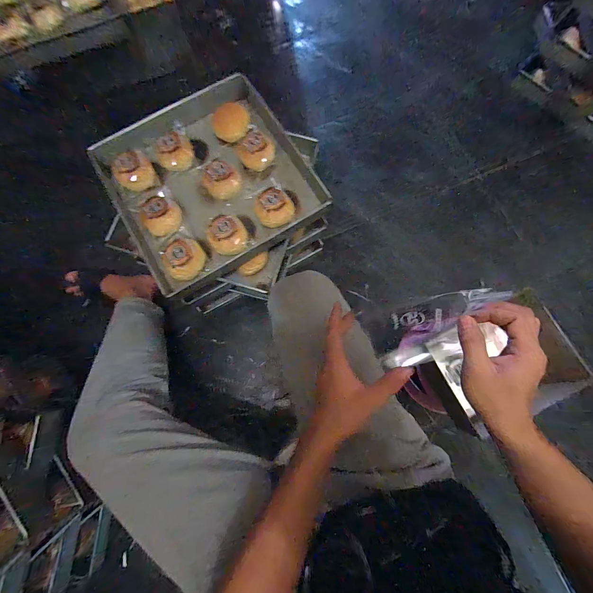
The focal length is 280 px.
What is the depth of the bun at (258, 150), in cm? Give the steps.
Edge pixels: (242, 138), (271, 165)
Real size ≈ 9.2 cm
Size in pixels = √((271 − 242)² + (165 − 138)²) = 40 px
Depth = focal length × real size ÷ size in pixels = 280 × 9.2 ÷ 40 = 64.4 cm
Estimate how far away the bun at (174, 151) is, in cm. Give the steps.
Edge pixels: (155, 152), (194, 152)
Real size ≈ 9.1 cm
Size in pixels = 194 − 155 = 39 px
Depth = focal length × real size ÷ size in pixels = 280 × 9.1 ÷ 39 = 65.3 cm
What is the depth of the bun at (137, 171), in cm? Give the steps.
Edge pixels: (124, 152), (143, 191)
Real size ≈ 10.3 cm
Size in pixels = √((143 − 124)² + (191 − 152)²) = 43 px
Depth = focal length × real size ÷ size in pixels = 280 × 10.3 ÷ 43 = 67.1 cm
